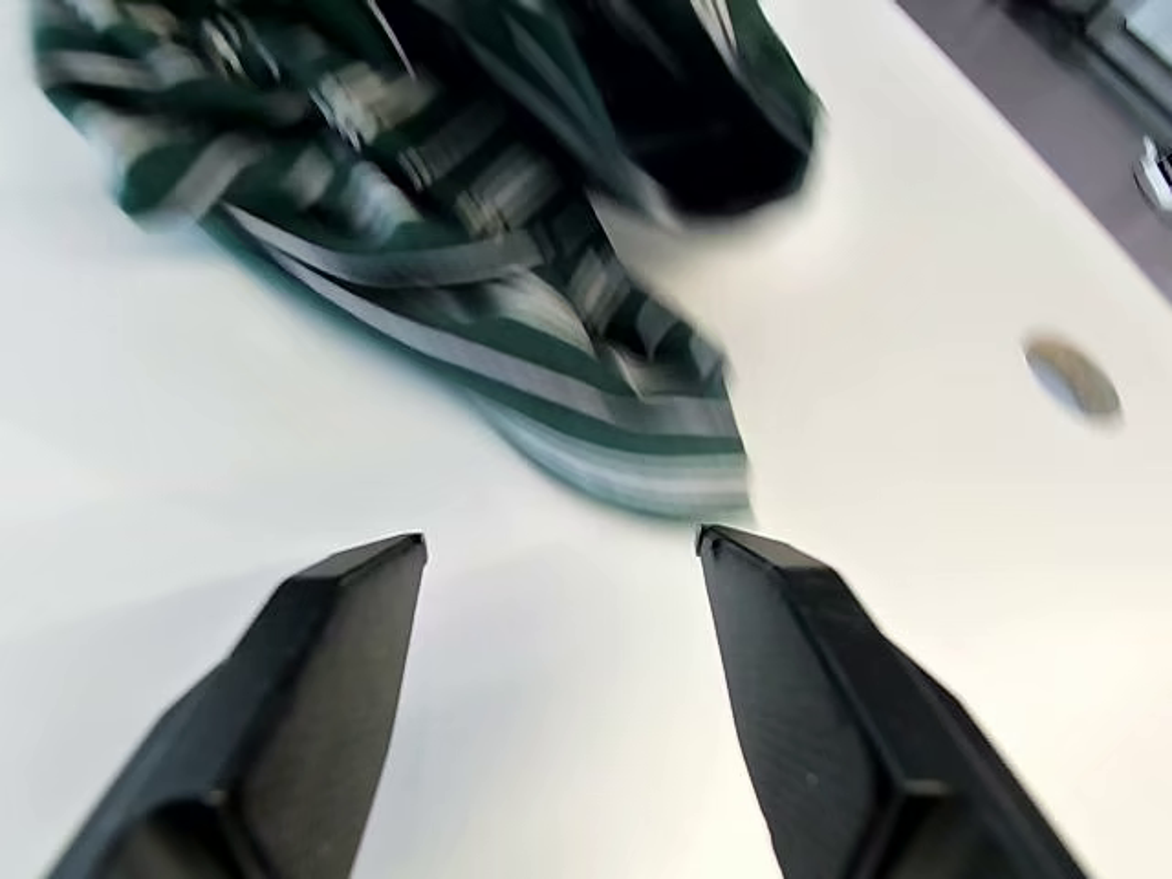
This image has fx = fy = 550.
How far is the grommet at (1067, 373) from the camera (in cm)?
26.2
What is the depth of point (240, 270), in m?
0.172
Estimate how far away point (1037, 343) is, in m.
0.278
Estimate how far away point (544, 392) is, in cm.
17.1
